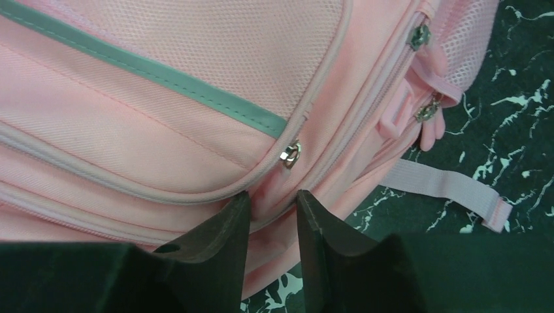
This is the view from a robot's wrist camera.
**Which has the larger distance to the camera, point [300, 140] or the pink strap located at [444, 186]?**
The pink strap located at [444, 186]

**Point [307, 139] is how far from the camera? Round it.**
Approximately 0.14 metres

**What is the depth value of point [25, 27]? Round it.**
Approximately 0.11 metres

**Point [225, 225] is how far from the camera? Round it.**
Approximately 0.09 metres

